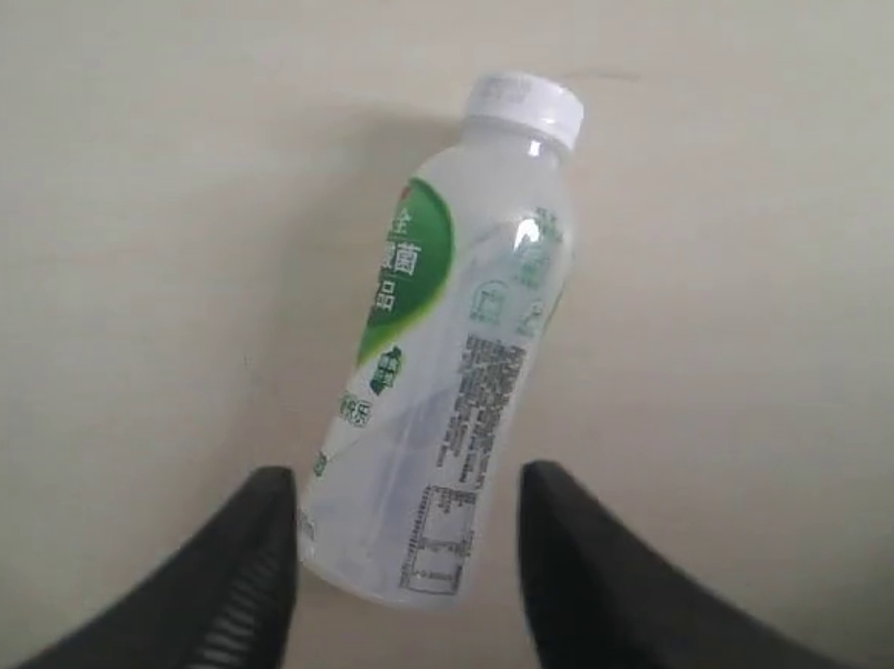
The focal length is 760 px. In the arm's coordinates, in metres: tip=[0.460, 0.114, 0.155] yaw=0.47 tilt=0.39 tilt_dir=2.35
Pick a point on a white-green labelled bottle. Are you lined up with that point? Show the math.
White-green labelled bottle: pixel (448, 354)
Spot straight below the gripper: (444, 423)
Error right in the image ≈ 0.001 m
Error up in the image ≈ 0.022 m
Image right, in the arm's axes = (cos(yaw), sin(yaw)) = (cos(0.47), sin(0.47)) = (0.892, 0.453)
Image up, in the arm's axes = (-sin(yaw), cos(yaw)) = (-0.453, 0.892)
Move = error right × image right + error up × image up = 0.001 × (0.892, 0.453) + 0.022 × (-0.453, 0.892) = (-0.009, 0.020) m
Target = tip + move = (0.460, 0.114) + (-0.009, 0.020) = (0.451, 0.134) m
Distance to move = √((-0.009)² + 0.020²) = 0.022 m
Lined up (within 0.02 m)? 0.022 ≥ 0.02, so no
